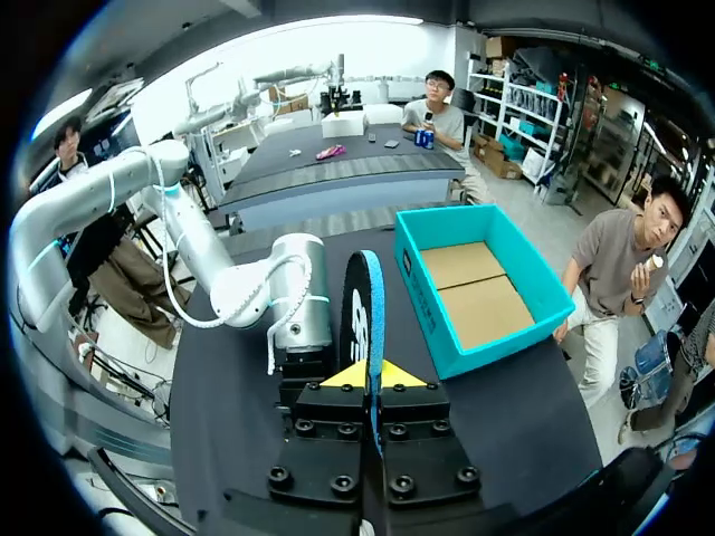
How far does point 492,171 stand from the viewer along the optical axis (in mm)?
2910

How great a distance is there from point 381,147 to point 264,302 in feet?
4.153

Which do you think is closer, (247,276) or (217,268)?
(247,276)

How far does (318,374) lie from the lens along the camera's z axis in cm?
33.2

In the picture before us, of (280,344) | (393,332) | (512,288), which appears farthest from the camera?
(512,288)

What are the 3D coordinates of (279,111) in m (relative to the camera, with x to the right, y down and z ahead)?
(-1.629, -2.795, 3.046)

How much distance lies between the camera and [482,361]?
391 mm

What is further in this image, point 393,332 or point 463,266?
point 463,266

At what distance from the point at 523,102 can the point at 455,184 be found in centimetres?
244.9

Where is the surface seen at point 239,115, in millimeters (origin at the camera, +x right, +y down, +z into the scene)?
(-832, -978, 1012)

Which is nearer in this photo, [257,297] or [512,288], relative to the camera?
[257,297]

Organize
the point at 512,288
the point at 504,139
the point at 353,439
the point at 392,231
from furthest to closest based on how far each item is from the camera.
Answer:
1. the point at 504,139
2. the point at 392,231
3. the point at 512,288
4. the point at 353,439

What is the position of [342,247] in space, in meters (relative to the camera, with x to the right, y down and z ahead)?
(-0.097, -0.081, 0.685)

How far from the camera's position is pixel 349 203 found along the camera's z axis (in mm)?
1128

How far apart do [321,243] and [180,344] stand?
516 mm

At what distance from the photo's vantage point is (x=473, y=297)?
545mm

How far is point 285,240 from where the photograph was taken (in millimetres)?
368

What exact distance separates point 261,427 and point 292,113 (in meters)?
4.280

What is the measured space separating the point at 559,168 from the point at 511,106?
122.0 cm

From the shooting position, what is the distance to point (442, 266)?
61.6cm

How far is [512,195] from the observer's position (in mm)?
2469

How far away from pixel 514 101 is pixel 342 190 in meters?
3.322

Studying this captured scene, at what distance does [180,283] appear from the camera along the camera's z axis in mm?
1559
